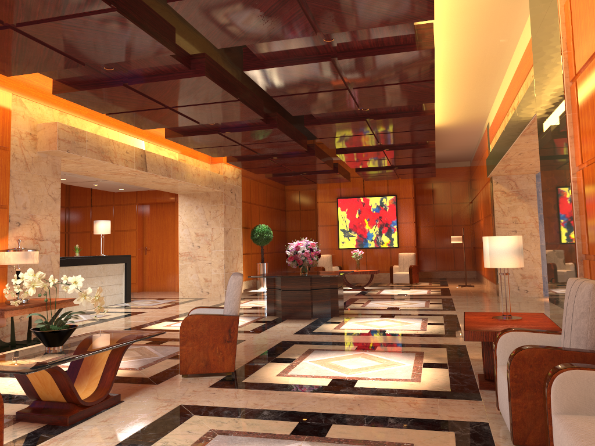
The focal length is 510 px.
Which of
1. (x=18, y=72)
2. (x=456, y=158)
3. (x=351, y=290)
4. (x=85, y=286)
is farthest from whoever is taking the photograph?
(x=456, y=158)

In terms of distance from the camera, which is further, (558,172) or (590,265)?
(558,172)

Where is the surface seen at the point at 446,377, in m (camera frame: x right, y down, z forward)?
(1.36, 1.60, 4.68)

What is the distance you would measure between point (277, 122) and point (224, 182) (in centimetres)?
499

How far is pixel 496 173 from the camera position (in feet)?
37.4

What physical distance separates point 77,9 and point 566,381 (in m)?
4.47

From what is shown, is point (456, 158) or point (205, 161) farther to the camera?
point (456, 158)

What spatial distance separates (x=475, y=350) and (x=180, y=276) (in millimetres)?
9292

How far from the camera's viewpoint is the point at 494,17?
679cm

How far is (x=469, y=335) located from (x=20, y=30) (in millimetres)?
4829

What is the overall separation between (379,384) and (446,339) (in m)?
2.37

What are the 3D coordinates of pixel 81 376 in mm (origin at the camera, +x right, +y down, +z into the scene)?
(-1768, 1419, 4205)

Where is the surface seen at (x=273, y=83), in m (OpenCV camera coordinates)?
(-0.30, -1.50, 6.47)

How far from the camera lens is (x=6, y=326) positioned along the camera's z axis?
22.8 feet

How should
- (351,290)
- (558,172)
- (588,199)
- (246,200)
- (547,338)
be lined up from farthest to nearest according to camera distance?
(246,200)
(351,290)
(558,172)
(588,199)
(547,338)

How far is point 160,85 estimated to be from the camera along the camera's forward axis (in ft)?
21.2

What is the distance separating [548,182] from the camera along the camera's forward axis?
566 centimetres

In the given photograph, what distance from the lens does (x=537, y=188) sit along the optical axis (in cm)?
1165

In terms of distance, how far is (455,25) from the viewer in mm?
7030

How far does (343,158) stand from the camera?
12.1m

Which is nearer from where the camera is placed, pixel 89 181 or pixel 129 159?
pixel 129 159

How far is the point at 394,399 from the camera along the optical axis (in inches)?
160

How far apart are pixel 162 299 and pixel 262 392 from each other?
9.27 m
